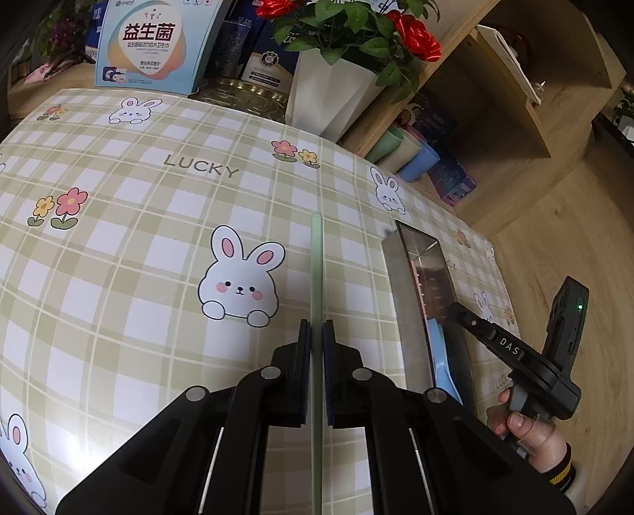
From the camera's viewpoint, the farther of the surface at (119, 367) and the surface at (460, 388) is the surface at (460, 388).
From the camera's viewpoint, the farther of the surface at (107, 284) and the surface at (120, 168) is the surface at (120, 168).
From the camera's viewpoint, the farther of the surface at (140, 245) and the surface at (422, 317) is the surface at (422, 317).
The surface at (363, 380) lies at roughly 72 millimeters from the camera.
